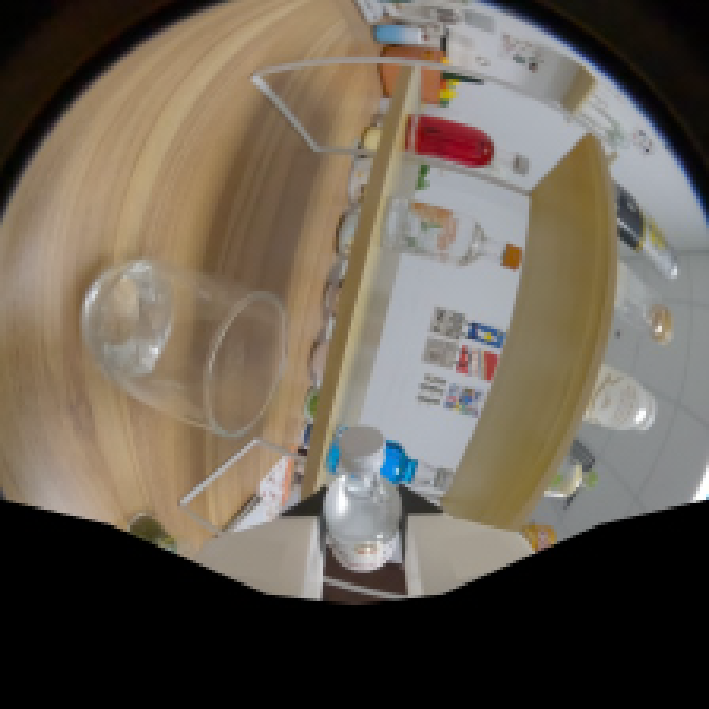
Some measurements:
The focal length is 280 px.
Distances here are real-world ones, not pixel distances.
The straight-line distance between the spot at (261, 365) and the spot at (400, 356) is 189.0cm.
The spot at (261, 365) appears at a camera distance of 13.4cm.
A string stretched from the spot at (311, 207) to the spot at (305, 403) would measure 44.0cm.
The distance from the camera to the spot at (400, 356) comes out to 198.7cm.
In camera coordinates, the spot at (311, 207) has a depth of 39.1cm.
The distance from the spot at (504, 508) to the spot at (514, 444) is 6.1cm.
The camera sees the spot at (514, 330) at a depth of 29.0cm.
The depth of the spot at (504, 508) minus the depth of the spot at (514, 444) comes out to -3.1cm.
